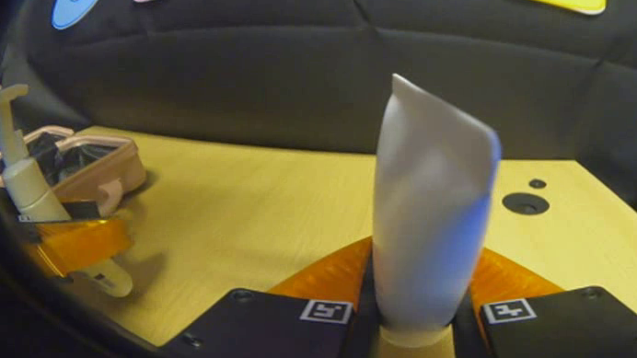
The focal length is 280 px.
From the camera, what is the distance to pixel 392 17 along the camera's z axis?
28.1cm

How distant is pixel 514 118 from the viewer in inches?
13.02

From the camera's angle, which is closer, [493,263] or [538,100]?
[493,263]

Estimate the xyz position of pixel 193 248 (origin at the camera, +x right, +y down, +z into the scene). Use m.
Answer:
(-0.140, 0.085, 0.256)

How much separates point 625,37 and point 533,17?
199 millimetres

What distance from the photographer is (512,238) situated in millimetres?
225

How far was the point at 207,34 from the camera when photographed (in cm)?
34.6

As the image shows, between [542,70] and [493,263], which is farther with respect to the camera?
[542,70]

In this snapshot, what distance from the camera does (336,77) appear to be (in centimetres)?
35.8

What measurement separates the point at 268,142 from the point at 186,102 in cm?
18.8

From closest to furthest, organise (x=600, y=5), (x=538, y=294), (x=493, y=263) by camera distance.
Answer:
(x=538, y=294) < (x=493, y=263) < (x=600, y=5)

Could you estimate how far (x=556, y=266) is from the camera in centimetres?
17.2

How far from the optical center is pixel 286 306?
0.080 m

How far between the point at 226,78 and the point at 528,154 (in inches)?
20.45

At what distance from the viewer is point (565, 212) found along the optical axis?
0.773 feet

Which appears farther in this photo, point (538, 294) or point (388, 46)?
point (388, 46)

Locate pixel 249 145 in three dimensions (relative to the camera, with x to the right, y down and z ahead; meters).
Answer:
(-0.130, -0.063, 0.497)

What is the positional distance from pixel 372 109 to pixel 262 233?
0.243m

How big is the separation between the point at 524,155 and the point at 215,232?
47.6 cm

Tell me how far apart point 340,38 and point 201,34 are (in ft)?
0.771

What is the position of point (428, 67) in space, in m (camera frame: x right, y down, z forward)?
(0.137, -0.166, 0.317)

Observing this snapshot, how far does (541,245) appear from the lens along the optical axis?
0.203 m

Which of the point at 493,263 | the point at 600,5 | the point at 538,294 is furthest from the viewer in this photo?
the point at 600,5
